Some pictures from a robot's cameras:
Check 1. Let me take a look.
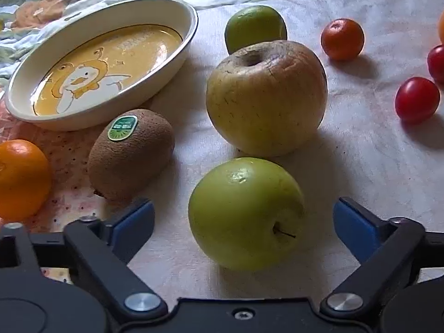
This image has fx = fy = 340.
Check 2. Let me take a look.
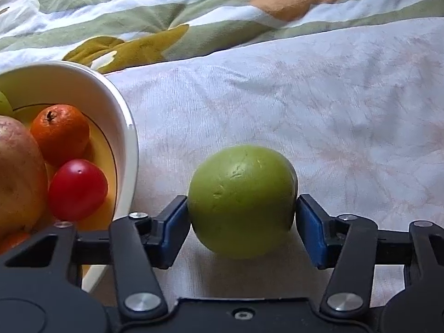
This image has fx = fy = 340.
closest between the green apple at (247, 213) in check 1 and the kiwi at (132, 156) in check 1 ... the green apple
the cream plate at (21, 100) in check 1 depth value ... 27.8 centimeters
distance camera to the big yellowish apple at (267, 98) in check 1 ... 17.8 centimeters
